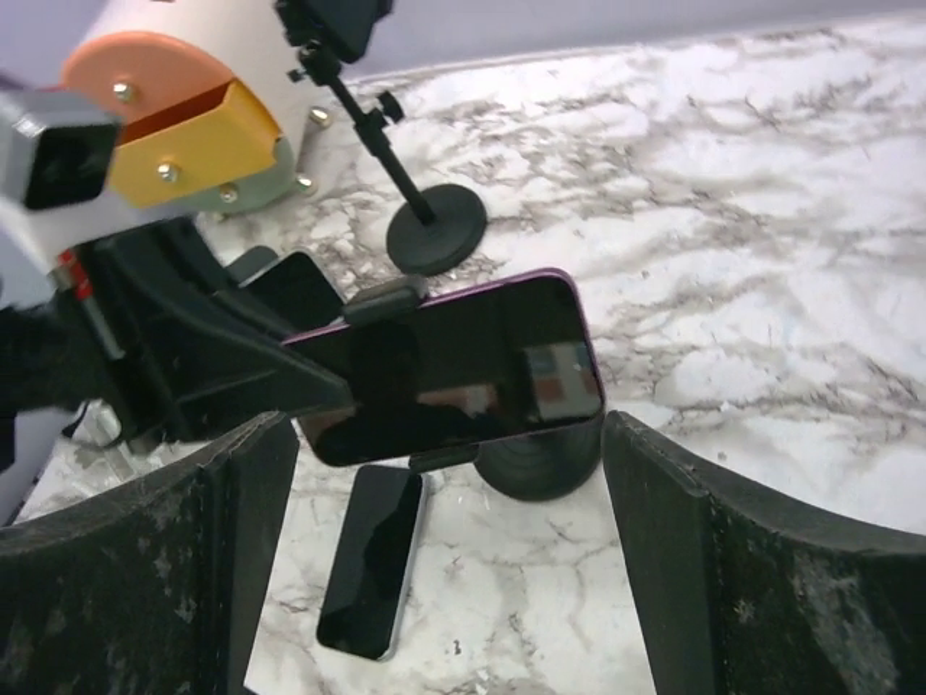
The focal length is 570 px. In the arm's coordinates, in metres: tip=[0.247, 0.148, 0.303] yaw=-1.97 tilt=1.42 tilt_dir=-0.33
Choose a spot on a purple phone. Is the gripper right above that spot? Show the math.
Purple phone: at (489, 362)
Where the gripper would land: (627, 584)
Error right in the picture: about -0.014 m
Error up in the picture: about 0.060 m
Picture right, in the arm's axes = (cos(yaw), sin(yaw)) = (cos(-1.97), sin(-1.97)) = (-0.389, -0.921)
Picture up, in the arm's axes = (-sin(yaw), cos(yaw)) = (0.921, -0.389)
Move = error right * picture right + error up * picture up = -0.014 * (-0.389, -0.921) + 0.060 * (0.921, -0.389) = (0.061, -0.010) m
New position = tip + move = (0.247, 0.148) + (0.061, -0.010) = (0.308, 0.138) m
Distance to move = sqrt(0.061^2 + (-0.010)^2) = 0.062 m
Lined up (within 0.02 m)? 0.062 >= 0.02, so no
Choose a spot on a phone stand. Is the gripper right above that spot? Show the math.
Phone stand: at (541, 466)
Where the gripper would land: (627, 584)
Error right in the picture: about -0.050 m
Error up in the picture: about 0.084 m
Picture right, in the arm's axes = (cos(yaw), sin(yaw)) = (cos(-1.97), sin(-1.97)) = (-0.389, -0.921)
Picture up, in the arm's axes = (-sin(yaw), cos(yaw)) = (0.921, -0.389)
Move = error right * picture right + error up * picture up = -0.050 * (-0.389, -0.921) + 0.084 * (0.921, -0.389) = (0.097, 0.013) m
New position = tip + move = (0.247, 0.148) + (0.097, 0.013) = (0.344, 0.161) m
Distance to move = sqrt(0.097^2 + 0.013^2) = 0.098 m
Lined up (within 0.02 m)? 0.098 >= 0.02, so no
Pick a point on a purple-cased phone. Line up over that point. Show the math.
Purple-cased phone: at (541, 274)
Where the gripper would land: (627, 584)
Error right in the picture: about 0.017 m (as if seen from straight overhead; perspective puts the point's pixel left of the landing spot)
Error up in the picture: about 0.081 m
Picture right, in the arm's axes = (cos(yaw), sin(yaw)) = (cos(-1.97), sin(-1.97)) = (-0.389, -0.921)
Picture up, in the arm's axes = (-sin(yaw), cos(yaw)) = (0.921, -0.389)
Move = error right * picture right + error up * picture up = 0.017 * (-0.389, -0.921) + 0.081 * (0.921, -0.389) = (0.068, -0.047) m
New position = tip + move = (0.247, 0.148) + (0.068, -0.047) = (0.315, 0.101) m
Distance to move = sqrt(0.068^2 + (-0.047)^2) = 0.083 m
Already lined up (within 0.02 m)? 0.083 >= 0.02, so no
